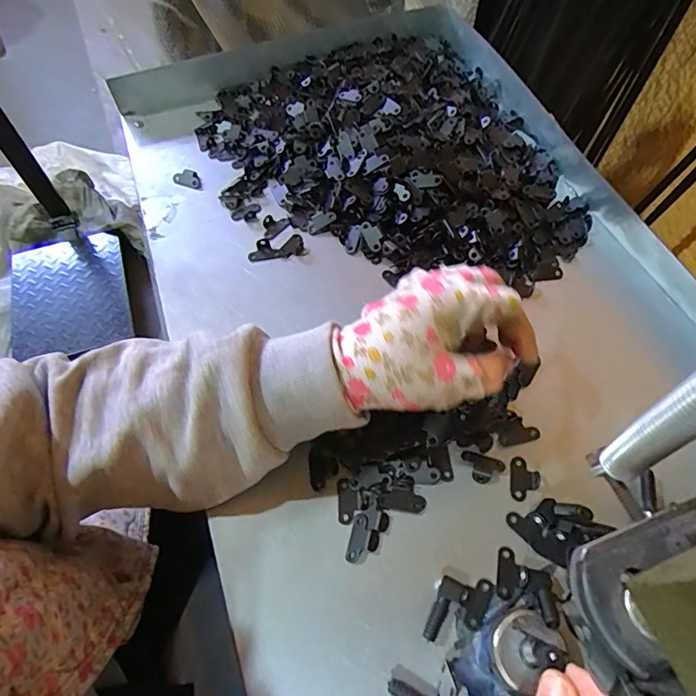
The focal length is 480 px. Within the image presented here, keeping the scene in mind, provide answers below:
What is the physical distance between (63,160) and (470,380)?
1.85 metres

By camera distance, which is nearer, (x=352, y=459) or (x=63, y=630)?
(x=63, y=630)

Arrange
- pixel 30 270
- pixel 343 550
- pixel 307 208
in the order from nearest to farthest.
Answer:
pixel 343 550
pixel 307 208
pixel 30 270

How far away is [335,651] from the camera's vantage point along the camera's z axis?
27.9 centimetres

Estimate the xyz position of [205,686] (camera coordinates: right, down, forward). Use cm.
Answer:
(-14.9, 35.4, 50.1)

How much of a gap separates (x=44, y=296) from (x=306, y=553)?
1.33 meters

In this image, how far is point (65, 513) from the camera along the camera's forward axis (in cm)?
29.1

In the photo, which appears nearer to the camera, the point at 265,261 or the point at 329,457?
the point at 329,457

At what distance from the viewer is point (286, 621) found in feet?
0.94

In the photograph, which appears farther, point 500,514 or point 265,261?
point 265,261

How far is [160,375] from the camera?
0.950 ft

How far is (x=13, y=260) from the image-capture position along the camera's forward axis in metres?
1.39

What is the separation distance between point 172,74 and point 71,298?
101.6 centimetres

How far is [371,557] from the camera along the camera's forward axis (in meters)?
0.30

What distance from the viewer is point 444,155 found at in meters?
0.43

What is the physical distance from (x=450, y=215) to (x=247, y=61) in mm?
304

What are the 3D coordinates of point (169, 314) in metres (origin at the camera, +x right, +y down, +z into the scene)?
(-0.149, -0.028, 0.401)

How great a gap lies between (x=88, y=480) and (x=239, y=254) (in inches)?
8.93

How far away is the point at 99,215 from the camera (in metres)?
1.44

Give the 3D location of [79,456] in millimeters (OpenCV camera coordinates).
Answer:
(-154, 62, 275)

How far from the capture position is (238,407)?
27.4cm

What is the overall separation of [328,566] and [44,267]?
4.519 feet

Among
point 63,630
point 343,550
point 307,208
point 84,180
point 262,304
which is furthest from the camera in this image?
point 84,180
